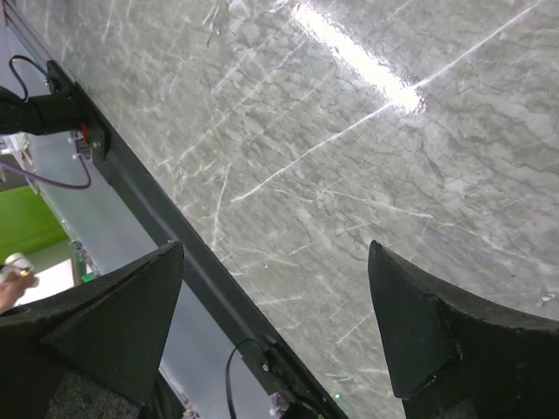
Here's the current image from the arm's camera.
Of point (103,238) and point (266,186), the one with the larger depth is point (103,238).
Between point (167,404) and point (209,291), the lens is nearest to point (209,291).
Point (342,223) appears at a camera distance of 29.7 cm.
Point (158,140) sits 45.6 cm from the camera.
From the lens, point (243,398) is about 56.9 cm away.
